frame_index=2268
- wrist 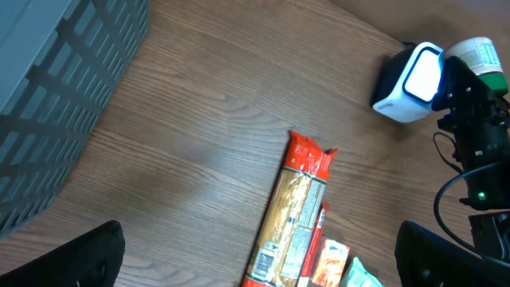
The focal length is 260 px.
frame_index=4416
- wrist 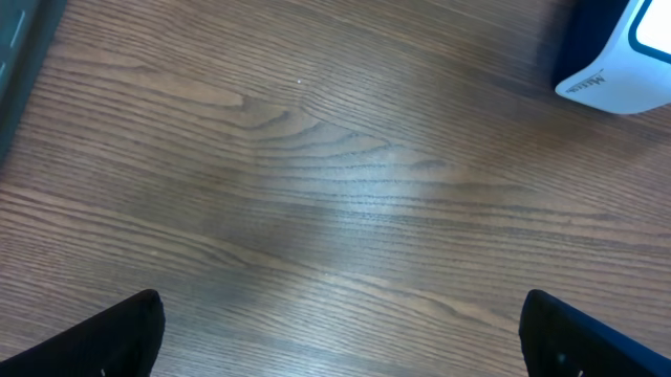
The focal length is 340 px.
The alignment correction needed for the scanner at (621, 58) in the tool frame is 0.221 meters to the right and 0.049 meters up.
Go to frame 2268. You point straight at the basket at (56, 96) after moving 0.161 meters to the left and 0.016 meters up.
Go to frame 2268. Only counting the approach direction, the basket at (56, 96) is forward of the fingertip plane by 0.130 meters.
